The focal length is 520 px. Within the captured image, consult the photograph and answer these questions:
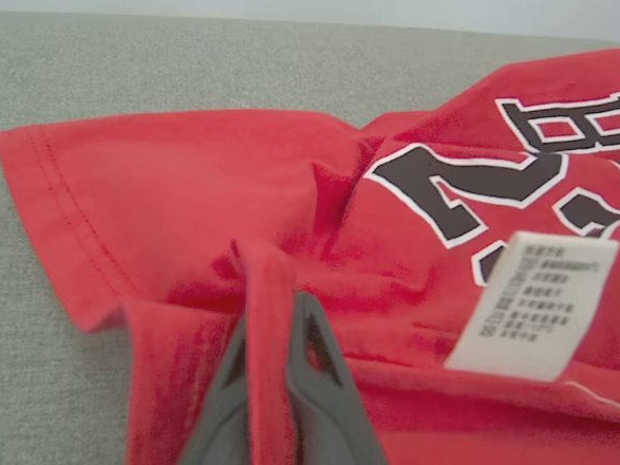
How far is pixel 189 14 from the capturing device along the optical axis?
19.43 inches

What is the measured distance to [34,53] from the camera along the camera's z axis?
0.27 m

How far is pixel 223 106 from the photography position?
9.55 inches

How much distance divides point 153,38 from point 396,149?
0.598 feet

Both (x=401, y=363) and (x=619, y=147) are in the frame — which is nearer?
(x=401, y=363)

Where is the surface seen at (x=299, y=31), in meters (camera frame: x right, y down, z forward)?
(-0.008, -0.129, 0.336)

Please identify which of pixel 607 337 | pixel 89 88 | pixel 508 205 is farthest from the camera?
pixel 89 88

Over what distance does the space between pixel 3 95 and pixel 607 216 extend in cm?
25.5

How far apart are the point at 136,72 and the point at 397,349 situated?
0.20 m

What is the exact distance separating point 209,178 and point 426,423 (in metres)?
0.10

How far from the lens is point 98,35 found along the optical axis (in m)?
0.29

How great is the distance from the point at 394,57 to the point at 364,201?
17.5cm

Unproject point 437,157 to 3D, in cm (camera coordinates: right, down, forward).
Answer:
(4.6, -2.7, 19.3)

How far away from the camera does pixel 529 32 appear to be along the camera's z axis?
0.58 metres

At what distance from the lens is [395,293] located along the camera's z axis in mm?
148

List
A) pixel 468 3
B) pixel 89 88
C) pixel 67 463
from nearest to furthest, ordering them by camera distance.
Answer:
pixel 67 463
pixel 89 88
pixel 468 3

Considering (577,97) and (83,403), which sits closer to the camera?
(83,403)

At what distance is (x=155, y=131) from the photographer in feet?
0.61

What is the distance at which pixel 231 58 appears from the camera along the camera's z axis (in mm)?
283

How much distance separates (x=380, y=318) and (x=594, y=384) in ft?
0.20

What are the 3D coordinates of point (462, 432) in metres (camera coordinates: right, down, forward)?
(0.040, 0.053, 0.136)

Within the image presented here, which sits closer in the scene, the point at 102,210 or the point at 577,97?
the point at 102,210

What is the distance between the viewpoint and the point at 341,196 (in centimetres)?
17.5
